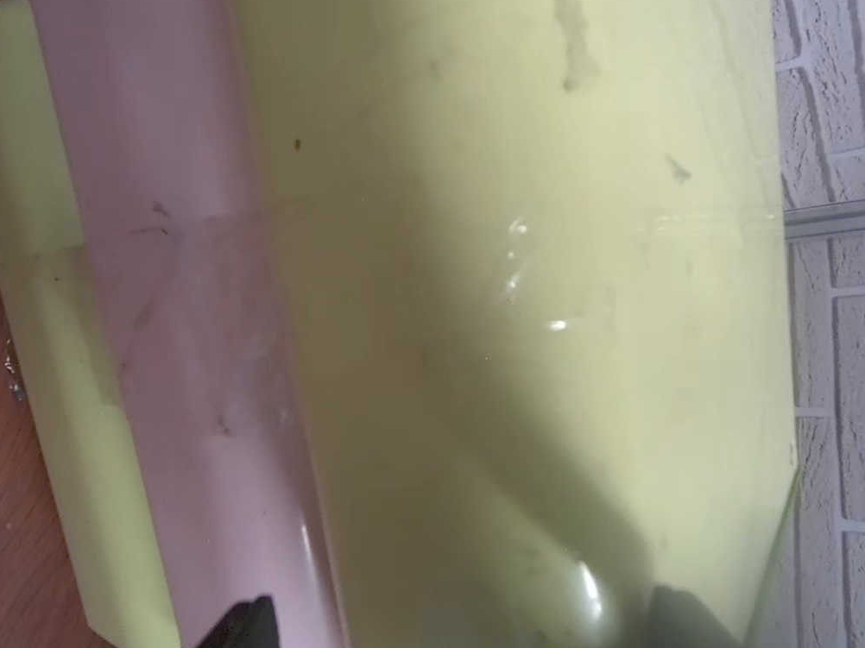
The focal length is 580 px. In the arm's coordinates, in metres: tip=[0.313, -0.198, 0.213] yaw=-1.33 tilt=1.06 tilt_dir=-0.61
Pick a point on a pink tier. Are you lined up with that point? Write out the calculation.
Pink tier: at (152, 201)
Spot straight below the gripper: (251, 541)
Error right in the image ≈ -0.025 m
Error up in the image ≈ 0.070 m
Image right, in the arm's axes = (cos(yaw), sin(yaw)) = (cos(-1.33), sin(-1.33)) = (0.238, -0.971)
Image up, in the arm's axes = (-sin(yaw), cos(yaw)) = (0.971, 0.238)
Move = error right × image right + error up × image up = -0.025 × (0.238, -0.971) + 0.070 × (0.971, 0.238) = (0.062, 0.041) m
Target = tip + move = (0.313, -0.198) + (0.062, 0.041) = (0.375, -0.157) m
Distance to move = √(0.062² + 0.041²) = 0.074 m
Lined up (within 0.02 m)? 0.074 ≥ 0.02, so no
